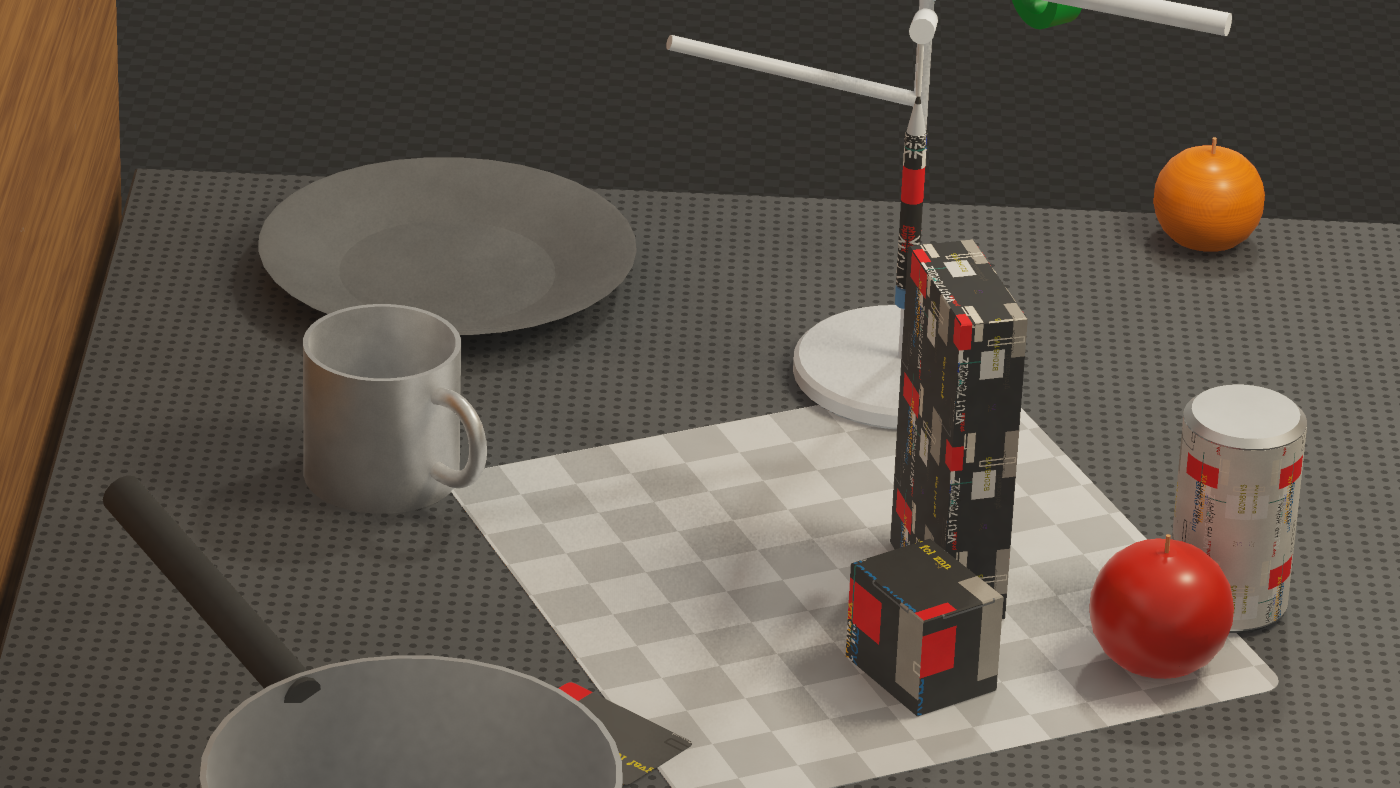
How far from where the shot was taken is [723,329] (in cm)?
300.8

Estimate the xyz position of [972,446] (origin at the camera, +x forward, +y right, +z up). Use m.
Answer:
(2.673, 0.144, -0.028)

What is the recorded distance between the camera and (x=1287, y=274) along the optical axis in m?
3.09

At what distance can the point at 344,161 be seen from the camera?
4872 millimetres

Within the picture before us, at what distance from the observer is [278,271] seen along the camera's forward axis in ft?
9.87

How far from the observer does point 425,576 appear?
108.48 inches

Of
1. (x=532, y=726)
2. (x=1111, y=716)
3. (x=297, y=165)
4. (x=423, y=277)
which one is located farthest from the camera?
(x=297, y=165)

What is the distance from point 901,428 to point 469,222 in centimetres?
44.9

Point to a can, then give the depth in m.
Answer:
(1243, 493), 2.683 m

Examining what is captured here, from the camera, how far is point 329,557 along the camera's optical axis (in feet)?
9.09

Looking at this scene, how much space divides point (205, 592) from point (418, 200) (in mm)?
660

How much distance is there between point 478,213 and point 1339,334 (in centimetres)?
53.3

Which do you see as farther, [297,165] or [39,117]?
[297,165]

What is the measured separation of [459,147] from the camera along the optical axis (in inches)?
193.13

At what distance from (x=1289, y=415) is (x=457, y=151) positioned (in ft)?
7.50

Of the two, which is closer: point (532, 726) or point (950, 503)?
point (532, 726)

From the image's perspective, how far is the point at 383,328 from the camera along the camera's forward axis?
112.18 inches

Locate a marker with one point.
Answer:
(911, 195)

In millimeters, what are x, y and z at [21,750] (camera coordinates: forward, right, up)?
(2595, -349, -183)
